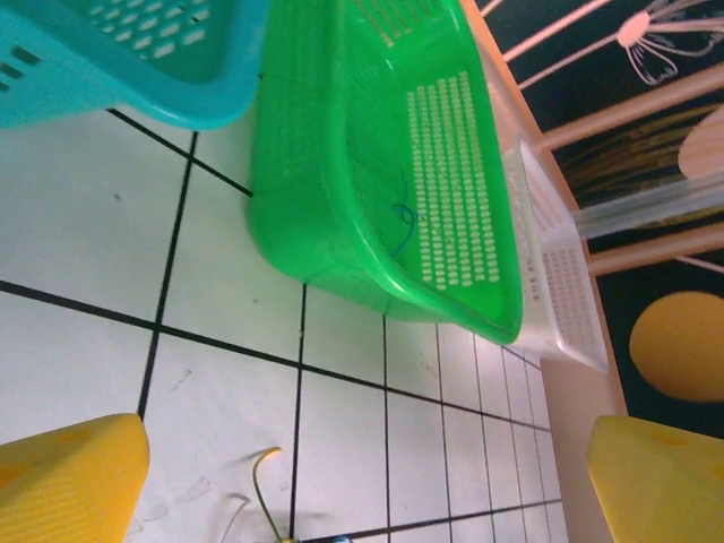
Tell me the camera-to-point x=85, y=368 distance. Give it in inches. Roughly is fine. 7 inches
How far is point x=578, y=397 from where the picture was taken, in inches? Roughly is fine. 30 inches
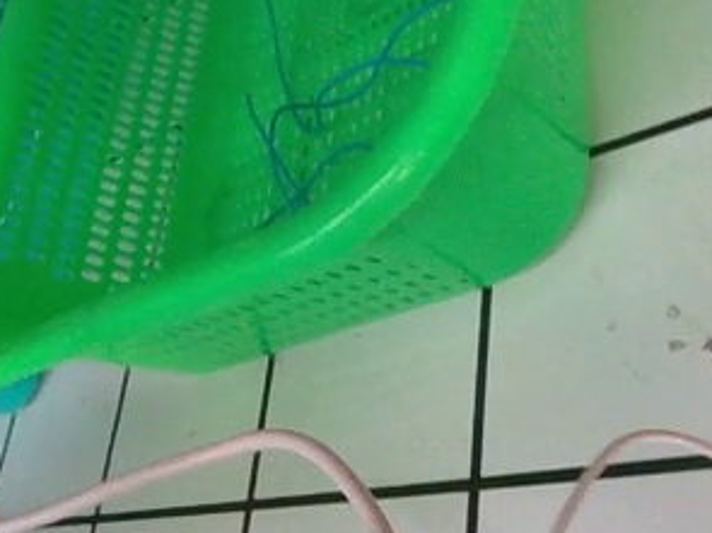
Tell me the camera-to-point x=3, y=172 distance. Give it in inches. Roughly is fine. 15 inches
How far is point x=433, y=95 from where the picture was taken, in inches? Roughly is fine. 8 inches
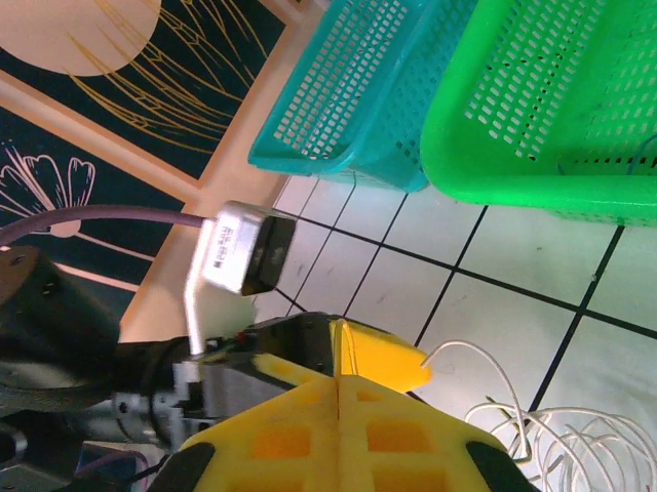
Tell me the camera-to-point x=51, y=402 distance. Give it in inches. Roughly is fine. 7 inches
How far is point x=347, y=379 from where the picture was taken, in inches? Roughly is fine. 3 inches
